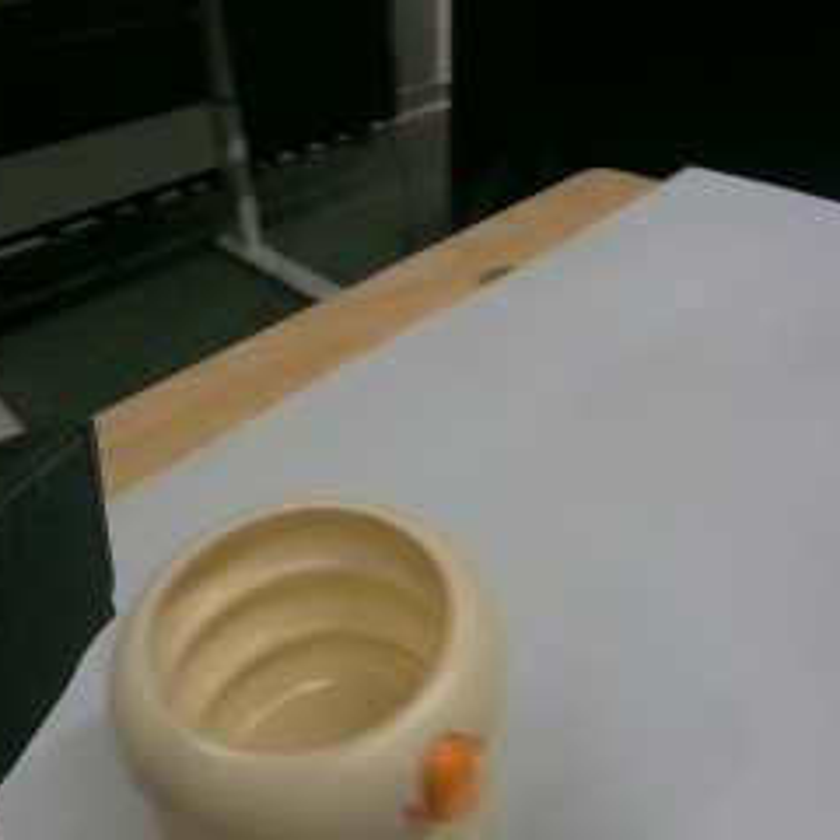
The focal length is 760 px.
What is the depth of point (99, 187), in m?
1.720
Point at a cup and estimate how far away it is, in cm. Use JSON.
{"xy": [309, 666], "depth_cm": 27.3}
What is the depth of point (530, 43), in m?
1.273
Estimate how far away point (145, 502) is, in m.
0.376
